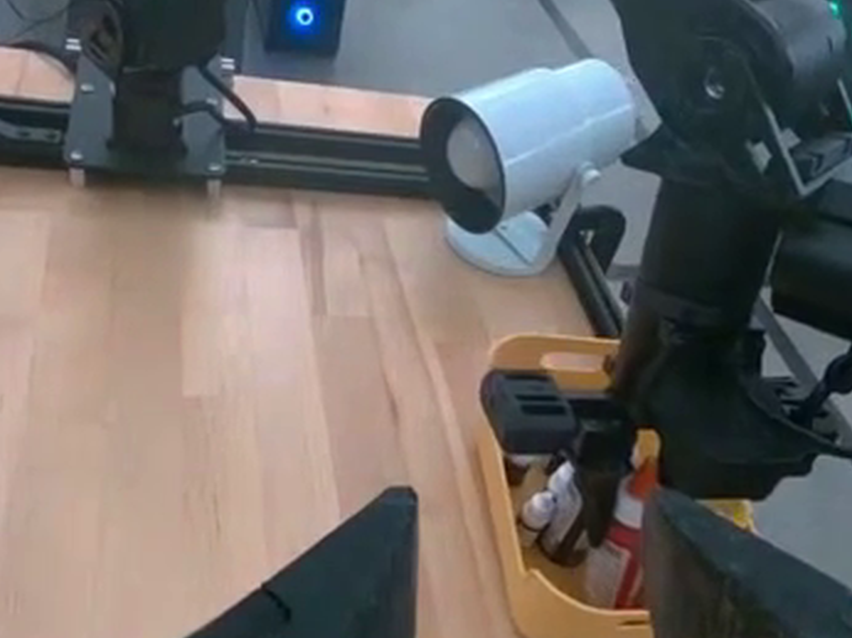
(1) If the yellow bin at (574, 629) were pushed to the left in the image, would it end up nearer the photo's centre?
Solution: Yes
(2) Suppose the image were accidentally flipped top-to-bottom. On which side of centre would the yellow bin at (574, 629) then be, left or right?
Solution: Right
